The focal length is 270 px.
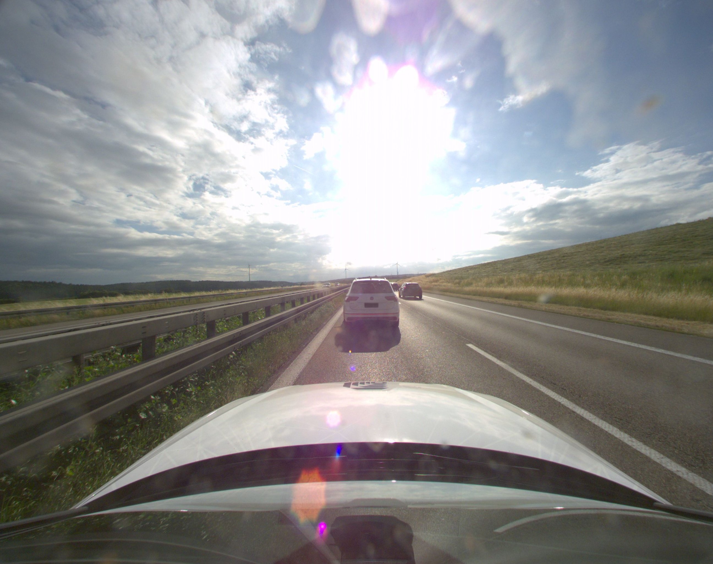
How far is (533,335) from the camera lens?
7.35 meters

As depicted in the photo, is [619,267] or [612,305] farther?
[619,267]

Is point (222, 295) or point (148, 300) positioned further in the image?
point (222, 295)

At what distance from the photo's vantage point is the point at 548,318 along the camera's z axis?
10698 millimetres

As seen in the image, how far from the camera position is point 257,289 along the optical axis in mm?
41069

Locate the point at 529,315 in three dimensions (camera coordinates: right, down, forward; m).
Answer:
(7.48, 1.52, 11.90)

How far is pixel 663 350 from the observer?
5.69 m

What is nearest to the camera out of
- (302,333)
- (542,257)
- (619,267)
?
(302,333)

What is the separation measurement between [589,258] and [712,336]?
54452 mm

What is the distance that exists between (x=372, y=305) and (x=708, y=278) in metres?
29.2

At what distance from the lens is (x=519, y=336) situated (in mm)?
6993

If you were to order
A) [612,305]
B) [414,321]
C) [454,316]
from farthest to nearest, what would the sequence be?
1. [612,305]
2. [454,316]
3. [414,321]

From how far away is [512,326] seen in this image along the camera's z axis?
870 centimetres

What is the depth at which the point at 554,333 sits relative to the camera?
7.63 metres

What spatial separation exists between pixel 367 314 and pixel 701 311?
13.3 meters

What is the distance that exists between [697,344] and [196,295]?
102 feet

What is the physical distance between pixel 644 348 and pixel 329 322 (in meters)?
8.54

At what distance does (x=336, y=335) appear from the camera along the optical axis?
7.60 metres

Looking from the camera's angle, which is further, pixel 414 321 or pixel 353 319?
pixel 414 321

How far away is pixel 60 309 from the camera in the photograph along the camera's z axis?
14.1 m

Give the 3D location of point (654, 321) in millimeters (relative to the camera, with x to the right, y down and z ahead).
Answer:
(11095, 1526, 10110)

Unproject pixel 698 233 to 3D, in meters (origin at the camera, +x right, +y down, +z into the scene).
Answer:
(58.76, -7.97, 46.45)

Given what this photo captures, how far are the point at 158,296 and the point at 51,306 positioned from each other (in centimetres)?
676
